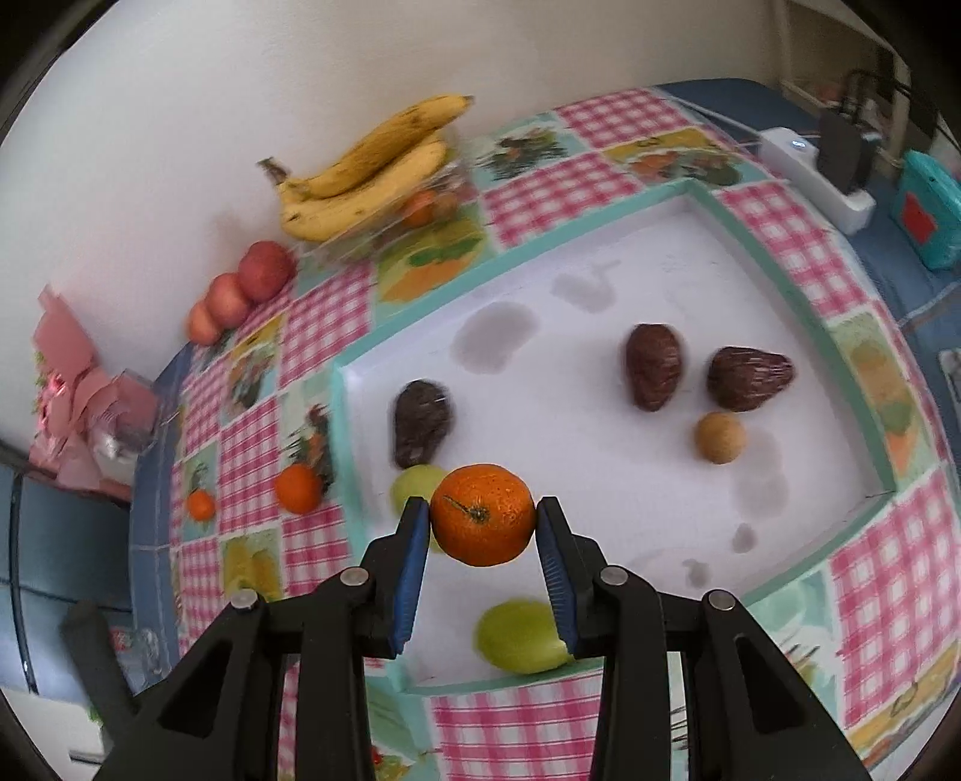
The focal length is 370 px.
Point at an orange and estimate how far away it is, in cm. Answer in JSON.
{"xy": [482, 508], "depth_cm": 10.9}
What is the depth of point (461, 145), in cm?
26.5
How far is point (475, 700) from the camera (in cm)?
17.1
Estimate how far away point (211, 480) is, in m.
0.351
